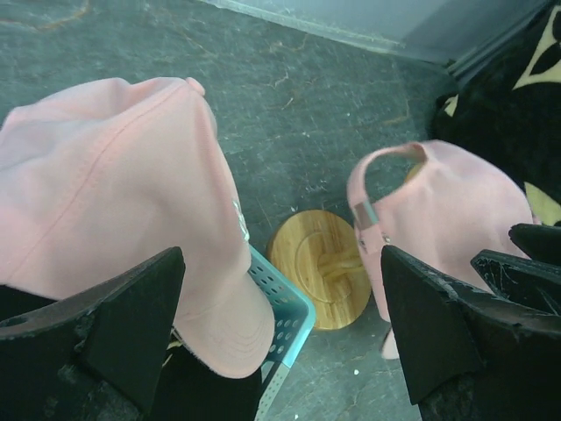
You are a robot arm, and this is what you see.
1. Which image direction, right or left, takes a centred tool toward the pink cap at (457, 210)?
right
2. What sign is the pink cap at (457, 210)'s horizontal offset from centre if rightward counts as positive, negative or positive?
positive
